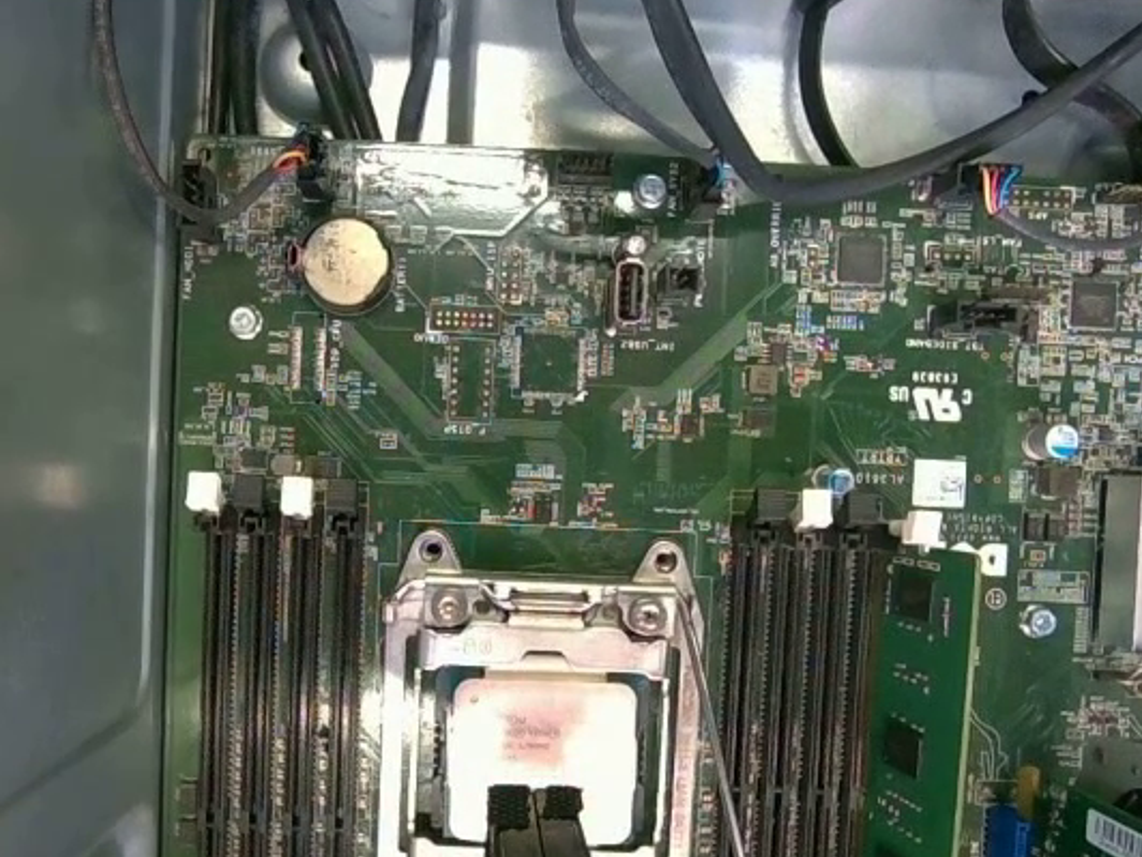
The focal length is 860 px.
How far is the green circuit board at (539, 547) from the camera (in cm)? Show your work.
True span: about 22.3 cm
Endpoints: (172, 546), (1097, 551)
Span in pixels = sqrt((1097 - 172)^2 + (551 - 546)^2) = 925 px
Distance from the camera = focal length * true span / span in pixels = 860 * 22.3 / 925 = 20.7 cm
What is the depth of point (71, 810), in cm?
16.3
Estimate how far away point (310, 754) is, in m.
0.202
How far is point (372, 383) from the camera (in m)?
0.202
